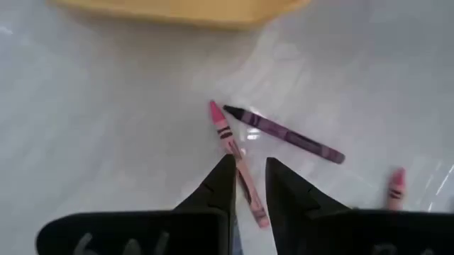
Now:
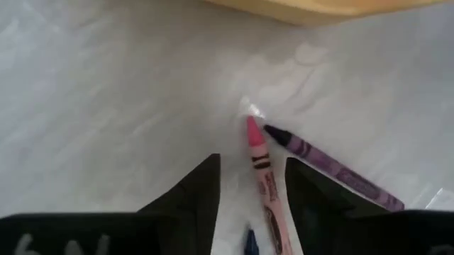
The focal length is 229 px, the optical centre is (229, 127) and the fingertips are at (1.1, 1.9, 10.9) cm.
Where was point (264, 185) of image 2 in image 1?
[229, 150]
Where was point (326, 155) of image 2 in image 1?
[274, 123]
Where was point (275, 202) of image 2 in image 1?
[240, 163]
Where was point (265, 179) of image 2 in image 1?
[229, 145]
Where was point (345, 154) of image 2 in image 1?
[291, 121]
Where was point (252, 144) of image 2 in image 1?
[215, 120]
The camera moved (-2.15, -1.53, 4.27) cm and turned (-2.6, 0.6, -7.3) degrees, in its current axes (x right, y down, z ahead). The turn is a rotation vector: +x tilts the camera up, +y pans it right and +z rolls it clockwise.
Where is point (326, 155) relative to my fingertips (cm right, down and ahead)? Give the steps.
In image 1: (274, 123)
Lens distortion: small
Corrected for the turn = (274, 123) rotated by (2.6, -0.6, 7.3) degrees = (272, 118)
Parallax in x = 272 - 326 = -54 px
Pixels from centre = 272 - 229 = 43 px
Depth = (focal length * move right - pixels from centre * move ahead) / parallax = (229 * (-2.15) - 43 * 4.27) / (-54) = (-492.35 - 183.61) / (-54) = -675.96 / (-54) = 12.5 cm
Right of the camera = (x - centre x) * depth / focal length = (326 - 229) * 12.5 / 229 = 5.3 cm
Down from the camera = (y - centre y) * depth / focal length = (155 - 127) * 12.5 / 229 = 1.5 cm
Offset = (right, down, depth) - fingertips = (5.3, 1.5, 12.5) - (1.1, 1.9, 10.9) = (4.2, -0.4, 1.6) cm
Between the fingers? no
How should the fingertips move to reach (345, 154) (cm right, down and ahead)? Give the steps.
In image 1: (291, 121)
Lens distortion: small
Corrected for the turn = (291, 121) rotated by (2.6, -0.6, 7.3) degrees = (289, 118)
Parallax in x = 289 - 345 = -56 px
Pixels from centre = 289 - 229 = 60 px
Depth = (focal length * move right - pixels from centre * move ahead) / parallax = (229 * (-2.15) - 60 * 4.27) / (-56) = (-492.35 - 256.2) / (-56) = -748.55 / (-56) = 13.4 cm
Right of the camera = (x - centre x) * depth / focal length = (345 - 229) * 13.4 / 229 = 6.8 cm
Down from the camera = (y - centre y) * depth / focal length = (154 - 127) * 13.4 / 229 = 1.6 cm
Offset = (right, down, depth) - fingertips = (6.8, 1.6, 13.4) - (1.1, 1.9, 10.9) = (5.7, -0.3, 2.5) cm
Between the fingers? no
